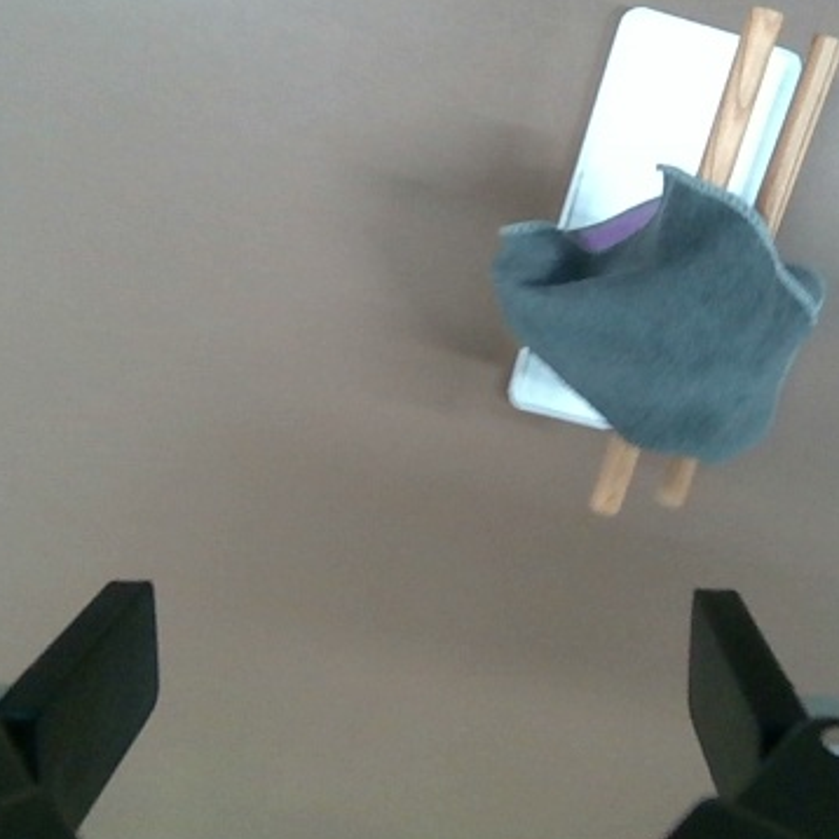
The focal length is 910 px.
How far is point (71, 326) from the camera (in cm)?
53.3
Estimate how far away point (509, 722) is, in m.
0.615
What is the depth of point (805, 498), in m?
0.586
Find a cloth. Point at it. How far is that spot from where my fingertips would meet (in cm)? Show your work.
Where the fingertips would meet: at (426, 641), depth ~ 16.4 cm
Cloth: at (666, 310), depth ~ 39.9 cm
Forward = object depth - fingertip depth = 39.9 - 16.4 = 23.5 cm
Right of the fingertips ~ 9.1 cm
Down from the fingertips ~ -5.7 cm
Straight-line distance = sqrt(forward**2 + right**2 + down**2) = sqrt(23.5**2 + 9.1**2 + (-5.7)**2) = 25.8 cm
